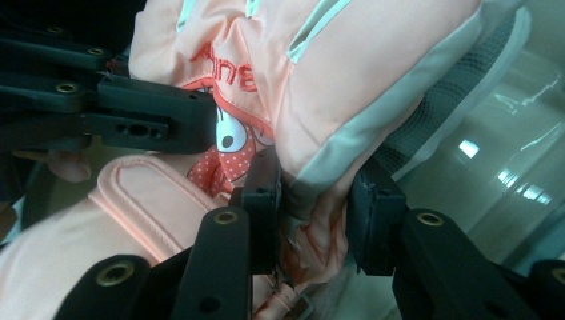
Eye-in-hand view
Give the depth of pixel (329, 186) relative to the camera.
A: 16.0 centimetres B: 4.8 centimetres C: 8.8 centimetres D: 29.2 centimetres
C
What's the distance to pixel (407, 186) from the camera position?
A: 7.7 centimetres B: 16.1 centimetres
B
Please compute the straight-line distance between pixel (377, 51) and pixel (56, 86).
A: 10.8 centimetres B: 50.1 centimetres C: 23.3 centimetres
A
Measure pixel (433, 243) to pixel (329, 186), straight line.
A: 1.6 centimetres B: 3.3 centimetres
B
